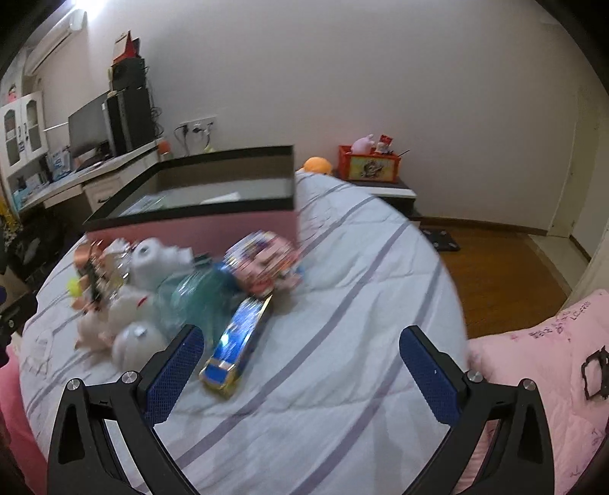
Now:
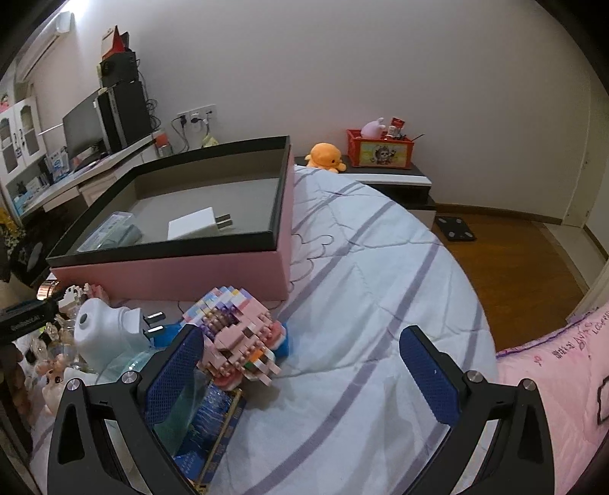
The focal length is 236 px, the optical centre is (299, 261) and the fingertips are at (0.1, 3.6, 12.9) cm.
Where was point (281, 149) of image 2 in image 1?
[288, 155]
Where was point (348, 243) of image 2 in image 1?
[341, 219]
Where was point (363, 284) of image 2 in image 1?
[352, 242]
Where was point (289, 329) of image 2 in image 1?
[302, 262]
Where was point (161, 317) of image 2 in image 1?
[206, 255]
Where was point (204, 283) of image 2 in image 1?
[237, 235]
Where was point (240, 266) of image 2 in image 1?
[263, 224]
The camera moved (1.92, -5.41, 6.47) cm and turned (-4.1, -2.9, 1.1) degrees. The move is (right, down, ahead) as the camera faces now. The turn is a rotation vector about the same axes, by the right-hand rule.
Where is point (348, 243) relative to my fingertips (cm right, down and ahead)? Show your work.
Same point in image 1: (341, 219)
Lens distortion: small
With the camera's turn undone = (341, 219) rotated by (4.1, 2.9, -1.1) degrees = (353, 200)
Disparity in y = 200 - 243 = -43 px
Pixels from centre = 200 - 261 = -61 px
Depth = (focal length · move down - pixels from centre · move ahead) / disparity = (236 · (-5.41) - (-61) · 6.47) / (-43) = (-1276.76 - (-394.67)) / (-43) = -882.09 / (-43) = 20.5 cm
Right of the camera = (x - centre x) · depth / focal length = (348 - 299) · 20.5 / 236 = 4.3 cm
Down from the camera = (y - centre y) · depth / focal length = (243 - 261) · 20.5 / 236 = -1.6 cm
Offset = (right, down, depth) - fingertips = (4.3, -1.6, 20.5) - (0.1, 3.6, 12.9) = (4.2, -5.2, 7.6) cm
Would the fingertips close on that exact spot? no
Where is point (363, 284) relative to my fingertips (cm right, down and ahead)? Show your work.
Same point in image 1: (352, 242)
Lens distortion: small
With the camera's turn undone = (352, 242) rotated by (4.1, 2.9, -1.1) degrees = (365, 223)
Disparity in y = 223 - 284 = -61 px
Pixels from centre = 223 - 261 = -38 px
Depth = (focal length · move down - pixels from centre · move ahead) / disparity = (236 · (-5.41) - (-38) · 6.47) / (-61) = (-1276.76 - (-245.86)) / (-61) = -1030.9 / (-61) = 16.9 cm
Right of the camera = (x - centre x) · depth / focal length = (363 - 299) · 16.9 / 236 = 4.6 cm
Down from the camera = (y - centre y) · depth / focal length = (284 - 261) · 16.9 / 236 = 1.6 cm
Offset = (right, down, depth) - fingertips = (4.6, 1.6, 16.9) - (0.1, 3.6, 12.9) = (4.5, -2.0, 4.0) cm
Would the fingertips close on that exact spot? no
